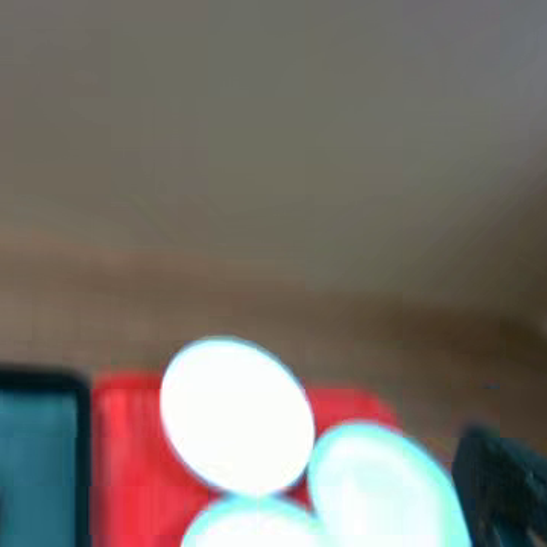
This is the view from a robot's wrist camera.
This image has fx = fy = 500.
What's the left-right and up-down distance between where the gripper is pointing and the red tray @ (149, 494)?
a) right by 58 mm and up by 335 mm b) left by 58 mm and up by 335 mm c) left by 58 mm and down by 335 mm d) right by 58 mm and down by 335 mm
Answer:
c)
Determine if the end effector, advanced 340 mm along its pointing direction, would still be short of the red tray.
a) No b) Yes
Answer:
a)
